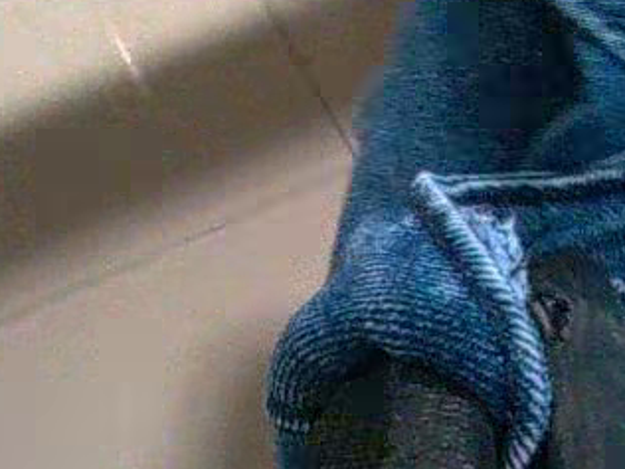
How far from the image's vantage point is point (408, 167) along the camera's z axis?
11.5cm

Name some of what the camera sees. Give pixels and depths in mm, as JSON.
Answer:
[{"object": "folded denim hem", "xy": [436, 283], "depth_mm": 72}]

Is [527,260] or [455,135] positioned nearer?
[527,260]

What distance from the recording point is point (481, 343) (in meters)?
0.068

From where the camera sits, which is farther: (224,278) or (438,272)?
(224,278)

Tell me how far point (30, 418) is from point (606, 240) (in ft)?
2.857

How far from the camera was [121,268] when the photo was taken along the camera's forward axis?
3.046ft

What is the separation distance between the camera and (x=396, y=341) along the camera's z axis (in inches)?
2.74

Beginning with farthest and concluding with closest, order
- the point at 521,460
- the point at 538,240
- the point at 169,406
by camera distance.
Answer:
1. the point at 169,406
2. the point at 538,240
3. the point at 521,460

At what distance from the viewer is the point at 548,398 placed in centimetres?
6.5

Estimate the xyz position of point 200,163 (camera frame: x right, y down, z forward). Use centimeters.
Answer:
(-12.7, -8.3, 96.3)

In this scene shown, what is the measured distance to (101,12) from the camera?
1079mm

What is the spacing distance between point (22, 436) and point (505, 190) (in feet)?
2.852

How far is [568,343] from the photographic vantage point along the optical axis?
6.9cm

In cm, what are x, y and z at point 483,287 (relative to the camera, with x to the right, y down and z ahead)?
(1.6, 0.5, 7.2)

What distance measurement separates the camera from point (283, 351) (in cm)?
7.9

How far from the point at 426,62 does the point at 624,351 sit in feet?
0.195
